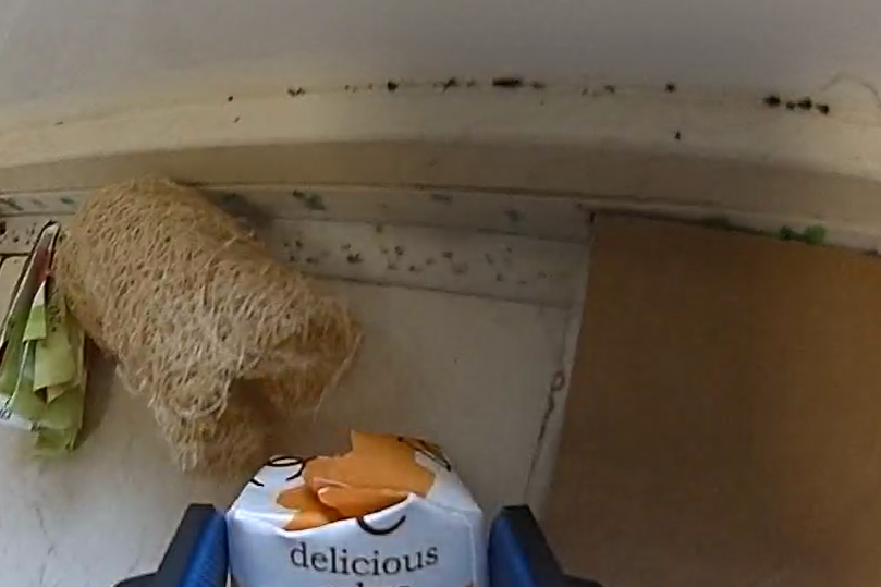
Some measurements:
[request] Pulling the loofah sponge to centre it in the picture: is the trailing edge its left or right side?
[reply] left
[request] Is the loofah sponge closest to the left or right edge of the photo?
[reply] left
